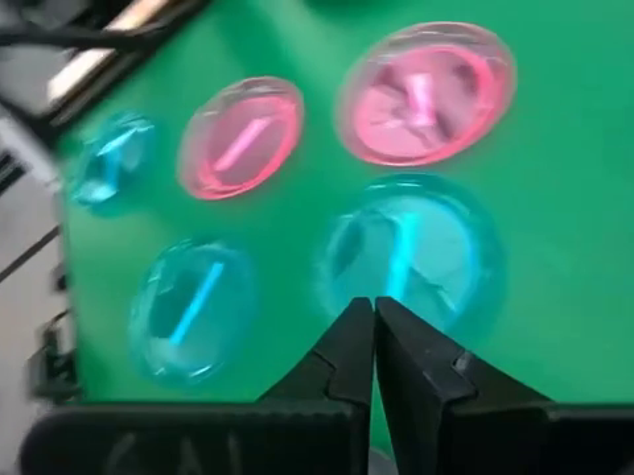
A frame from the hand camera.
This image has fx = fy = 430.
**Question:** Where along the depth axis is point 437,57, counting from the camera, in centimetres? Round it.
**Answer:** Approx. 41 cm.

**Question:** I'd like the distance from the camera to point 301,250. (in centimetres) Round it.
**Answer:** Approx. 40 cm.

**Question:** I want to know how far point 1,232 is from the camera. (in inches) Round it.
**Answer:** Approx. 99 in.

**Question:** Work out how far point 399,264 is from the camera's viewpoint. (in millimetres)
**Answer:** Approx. 348 mm.

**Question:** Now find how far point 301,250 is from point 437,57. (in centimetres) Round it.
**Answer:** Approx. 23 cm.

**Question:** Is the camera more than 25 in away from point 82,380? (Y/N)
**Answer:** N.

